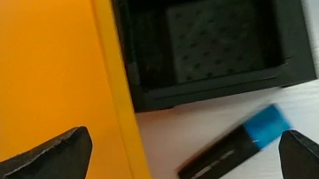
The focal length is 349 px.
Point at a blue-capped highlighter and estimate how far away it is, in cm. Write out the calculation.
Position in the image: (233, 160)
Edge pixels: (223, 136), (242, 162)
Size in pixels = sqrt((242 - 223)**2 + (162 - 136)**2) = 32 px
True size ~ 2.6 cm
Distance from the camera = focal length * true size / size in pixels = 349 * 2.6 / 32 = 28.4 cm
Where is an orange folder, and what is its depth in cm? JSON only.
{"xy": [34, 84], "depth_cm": 22.8}
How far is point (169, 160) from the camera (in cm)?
31.2
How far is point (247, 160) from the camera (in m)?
0.296
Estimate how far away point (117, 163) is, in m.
0.179
